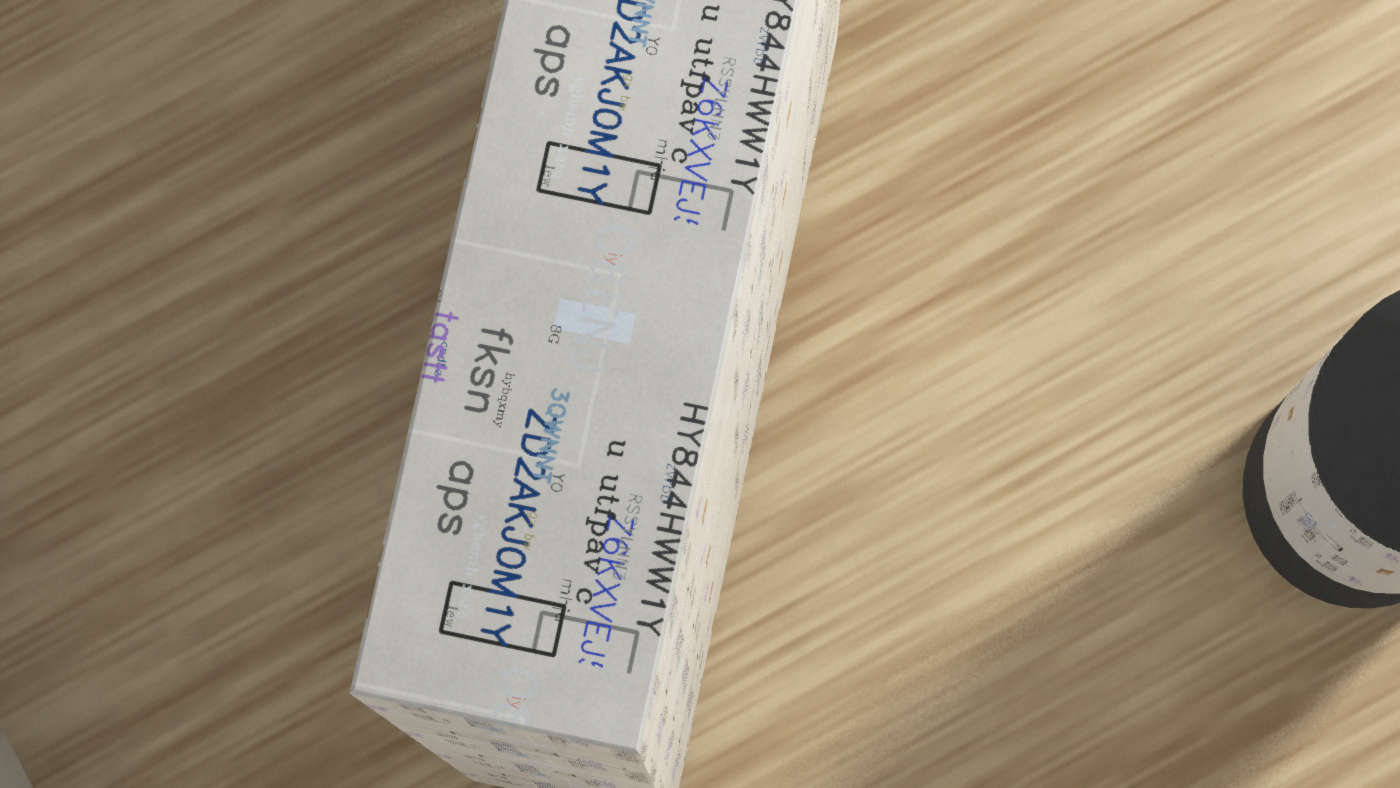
Q: Next, the distance between point <1301, 420> and point <914, 656>.
[A] 1.10 m
[B] 0.55 m
[C] 0.28 m
[D] 0.14 m
A: [D]
Q: does point <1225, 586> sit further than 0.48 m away from the lens
[A] No
[B] Yes
A: [B]
Q: Say the depth of point <137, 752>.
[A] 0.47 m
[B] 0.97 m
[C] 2.01 m
A: [B]
Q: What's the camera depth reading for point <1143, 428>?
[A] 2.13 m
[B] 0.67 m
[C] 1.45 m
[D] 0.98 m
A: [D]
Q: For the log: distance between point <1225, 586> and point <137, 752>?
[A] 0.40 m
[B] 0.28 m
A: [B]
Q: Determine the distance from point <391, 475> to point <1143, 428>.
[A] 0.19 m
[B] 0.50 m
[C] 0.31 m
A: [A]
Q: How far does the camera sit from point <391, 475>?
[A] 2.14 m
[B] 0.98 m
A: [B]
